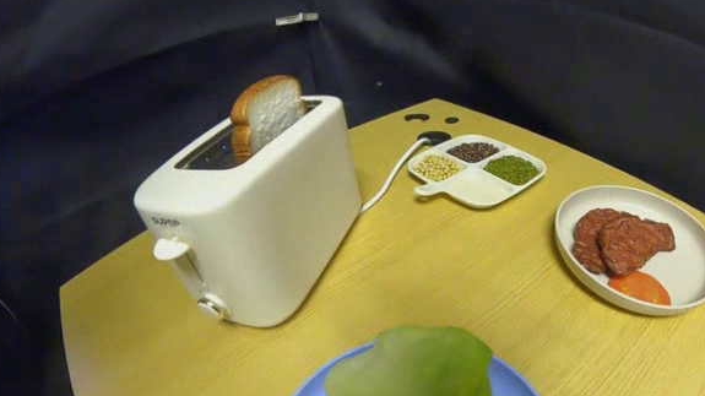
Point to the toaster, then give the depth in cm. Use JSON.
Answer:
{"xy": [255, 215], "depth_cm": 29.9}

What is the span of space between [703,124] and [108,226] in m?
1.140

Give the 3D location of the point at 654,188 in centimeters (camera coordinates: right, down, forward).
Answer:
(41.1, -4.0, 45.0)

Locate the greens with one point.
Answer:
[415, 380]

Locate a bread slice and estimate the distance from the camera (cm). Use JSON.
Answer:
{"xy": [264, 113], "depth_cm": 33.6}

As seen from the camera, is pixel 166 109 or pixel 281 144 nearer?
pixel 281 144

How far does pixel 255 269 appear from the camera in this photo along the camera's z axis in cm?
31.3

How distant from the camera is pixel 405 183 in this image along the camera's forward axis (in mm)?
533

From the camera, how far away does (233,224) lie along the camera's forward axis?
0.935ft

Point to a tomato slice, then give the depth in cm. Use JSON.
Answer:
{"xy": [641, 288], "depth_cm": 30.9}

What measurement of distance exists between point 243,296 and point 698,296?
437 mm

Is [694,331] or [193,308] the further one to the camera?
[193,308]

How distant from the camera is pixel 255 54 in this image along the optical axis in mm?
917

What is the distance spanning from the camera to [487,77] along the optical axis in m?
0.689

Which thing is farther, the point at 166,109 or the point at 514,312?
the point at 166,109

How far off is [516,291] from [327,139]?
0.246m

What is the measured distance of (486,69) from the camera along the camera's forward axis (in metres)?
0.682

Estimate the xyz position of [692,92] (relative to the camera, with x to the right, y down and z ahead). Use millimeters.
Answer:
(425, -200, 381)

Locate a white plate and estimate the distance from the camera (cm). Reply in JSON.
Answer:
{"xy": [690, 276], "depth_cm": 30.8}

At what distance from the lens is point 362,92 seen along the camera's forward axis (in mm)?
1014

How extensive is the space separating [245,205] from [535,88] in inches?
21.32

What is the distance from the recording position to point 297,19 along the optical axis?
934 mm
